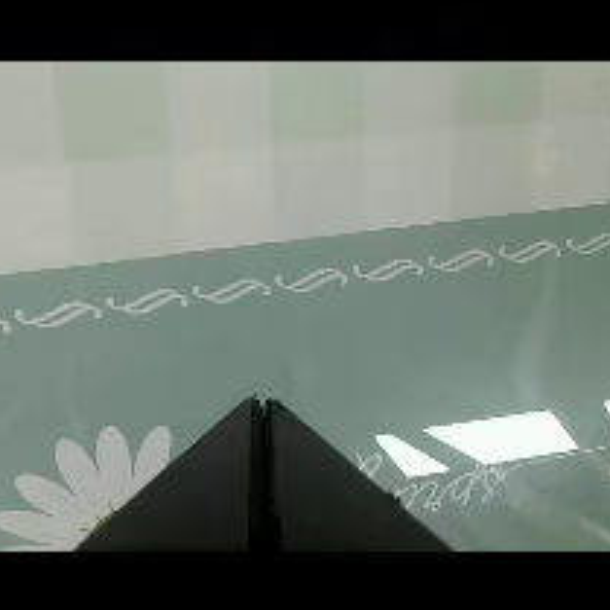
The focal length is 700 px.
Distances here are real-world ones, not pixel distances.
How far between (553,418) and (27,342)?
0.257 metres

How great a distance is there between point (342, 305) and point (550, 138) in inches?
4.57

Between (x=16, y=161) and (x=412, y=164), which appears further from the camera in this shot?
(x=412, y=164)

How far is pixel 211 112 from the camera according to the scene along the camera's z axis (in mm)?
266

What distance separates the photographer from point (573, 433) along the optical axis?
1.216 feet

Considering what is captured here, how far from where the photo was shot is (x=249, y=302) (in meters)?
0.295

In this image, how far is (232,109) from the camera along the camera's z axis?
26.8 cm

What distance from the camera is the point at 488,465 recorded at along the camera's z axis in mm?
361

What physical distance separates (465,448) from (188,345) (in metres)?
0.152

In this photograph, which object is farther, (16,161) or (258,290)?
(258,290)

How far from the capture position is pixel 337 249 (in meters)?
0.299

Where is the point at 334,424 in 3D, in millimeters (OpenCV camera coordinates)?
(14, 56, 326)

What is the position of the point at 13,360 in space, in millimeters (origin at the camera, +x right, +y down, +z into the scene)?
(-116, 22, 273)

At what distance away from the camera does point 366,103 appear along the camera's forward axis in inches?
11.13

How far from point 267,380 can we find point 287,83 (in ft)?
0.411

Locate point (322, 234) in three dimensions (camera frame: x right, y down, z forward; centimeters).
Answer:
(0.7, -2.9, 29.5)

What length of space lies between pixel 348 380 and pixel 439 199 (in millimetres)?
90

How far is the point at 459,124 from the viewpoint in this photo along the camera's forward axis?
29.7 cm

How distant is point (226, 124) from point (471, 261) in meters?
0.127

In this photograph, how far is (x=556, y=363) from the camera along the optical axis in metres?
0.352
